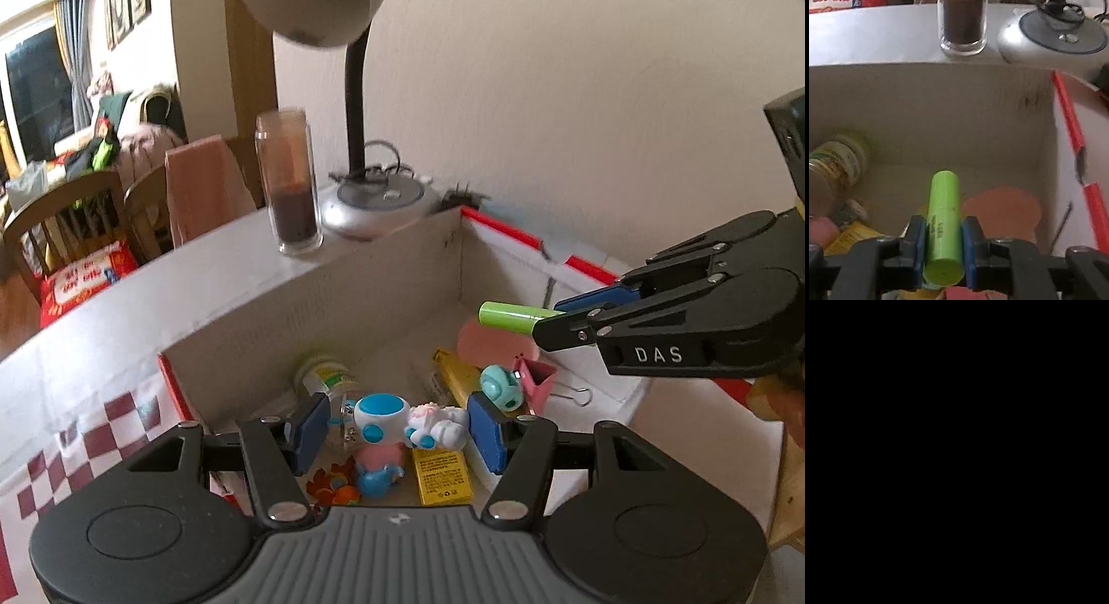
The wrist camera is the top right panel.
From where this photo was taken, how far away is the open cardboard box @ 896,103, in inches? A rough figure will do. Its depth is about 11 in.
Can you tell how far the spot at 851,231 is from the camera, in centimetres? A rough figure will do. Depth: 24 cm.
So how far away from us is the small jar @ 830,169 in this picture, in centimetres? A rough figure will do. 25 cm from the camera.
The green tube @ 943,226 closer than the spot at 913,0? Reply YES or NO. YES
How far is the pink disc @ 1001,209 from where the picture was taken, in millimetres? Estimated at 271 mm.
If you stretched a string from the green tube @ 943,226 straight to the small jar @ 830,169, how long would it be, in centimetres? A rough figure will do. approx 15 cm
